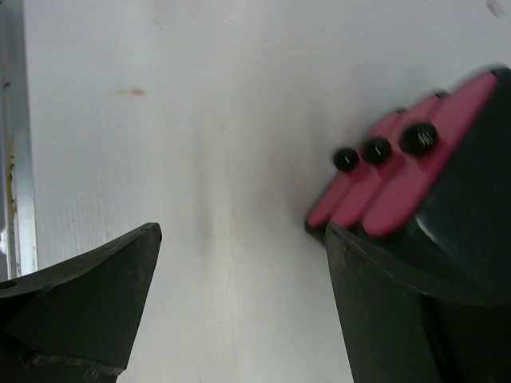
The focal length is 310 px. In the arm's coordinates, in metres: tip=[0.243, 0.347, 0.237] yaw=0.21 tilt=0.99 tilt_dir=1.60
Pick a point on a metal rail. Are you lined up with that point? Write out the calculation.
Metal rail: at (12, 159)
Spot straight below the gripper: (200, 223)
Error right in the image ≈ -0.195 m
Error up in the image ≈ 0.065 m
Image right, in the arm's axes = (cos(yaw), sin(yaw)) = (cos(0.21), sin(0.21)) = (0.978, 0.208)
Image up, in the arm's axes = (-sin(yaw), cos(yaw)) = (-0.208, 0.978)
Move = error right × image right + error up × image up = -0.195 × (0.978, 0.208) + 0.065 × (-0.208, 0.978) = (-0.204, 0.023) m
Target = tip + move = (0.243, 0.347) + (-0.204, 0.023) = (0.039, 0.370) m
Distance to move = √((-0.204)² + 0.023²) = 0.205 m
Lined up (within 0.02 m)? 0.205 ≥ 0.02, so no
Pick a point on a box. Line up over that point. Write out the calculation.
Box: at (471, 199)
Spot straight below the gripper: (200, 223)
Error right in the image ≈ 0.182 m
Error up in the image ≈ 0.021 m
Image right, in the arm's axes = (cos(yaw), sin(yaw)) = (cos(0.21), sin(0.21)) = (0.978, 0.208)
Image up, in the arm's axes = (-sin(yaw), cos(yaw)) = (-0.208, 0.978)
Move = error right × image right + error up × image up = 0.182 × (0.978, 0.208) + 0.021 × (-0.208, 0.978) = (0.174, 0.058) m
Target = tip + move = (0.243, 0.347) + (0.174, 0.058) = (0.417, 0.405) m
Distance to move = √(0.174² + 0.058²) = 0.183 m
Lined up already (within 0.02 m)? 0.183 ≥ 0.02, so no
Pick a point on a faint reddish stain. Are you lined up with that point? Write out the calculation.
Faint reddish stain: at (132, 92)
Spot straight below the gripper: (200, 223)
Error right in the image ≈ -0.080 m
Error up in the image ≈ 0.147 m
Image right, in the arm's axes = (cos(yaw), sin(yaw)) = (cos(0.21), sin(0.21)) = (0.978, 0.208)
Image up, in the arm's axes = (-sin(yaw), cos(yaw)) = (-0.208, 0.978)
Move = error right × image right + error up × image up = -0.080 × (0.978, 0.208) + 0.147 × (-0.208, 0.978) = (-0.109, 0.127) m
Target = tip + move = (0.243, 0.347) + (-0.109, 0.127) = (0.134, 0.474) m
Distance to move = √((-0.109)² + 0.127²) = 0.167 m
Lined up (within 0.02 m)? 0.167 ≥ 0.02, so no
